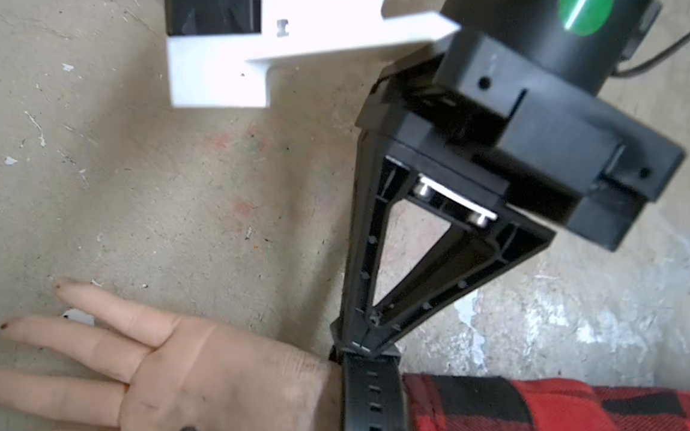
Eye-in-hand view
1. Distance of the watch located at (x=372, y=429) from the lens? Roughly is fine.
14 centimetres
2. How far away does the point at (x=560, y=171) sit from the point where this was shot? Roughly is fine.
11 centimetres
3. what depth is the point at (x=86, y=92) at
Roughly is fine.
26 centimetres
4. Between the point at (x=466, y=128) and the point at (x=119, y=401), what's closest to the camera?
the point at (x=466, y=128)
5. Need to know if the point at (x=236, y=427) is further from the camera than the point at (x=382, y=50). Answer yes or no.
yes
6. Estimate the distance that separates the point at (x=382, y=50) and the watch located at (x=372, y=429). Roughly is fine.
12 centimetres
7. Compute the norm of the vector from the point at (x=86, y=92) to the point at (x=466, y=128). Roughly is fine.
25 centimetres
